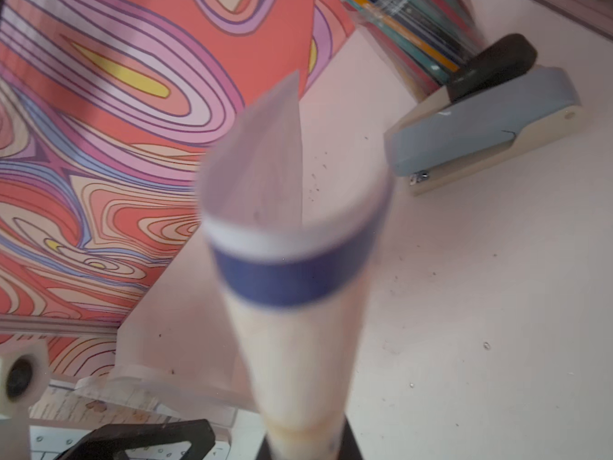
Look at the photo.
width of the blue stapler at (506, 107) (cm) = 8.7
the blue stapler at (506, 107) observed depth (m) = 0.252
